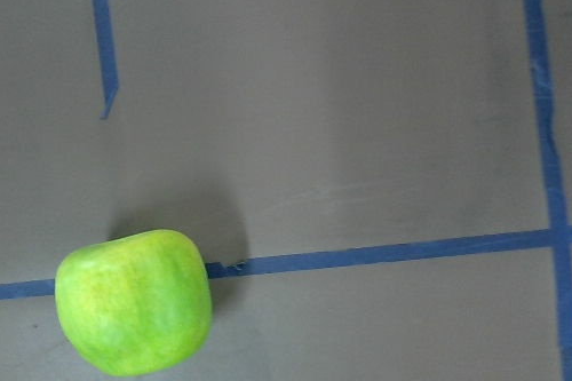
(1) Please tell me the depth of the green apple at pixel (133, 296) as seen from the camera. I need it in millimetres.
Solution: 256 millimetres
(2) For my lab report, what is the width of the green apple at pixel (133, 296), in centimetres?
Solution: 7.7 centimetres
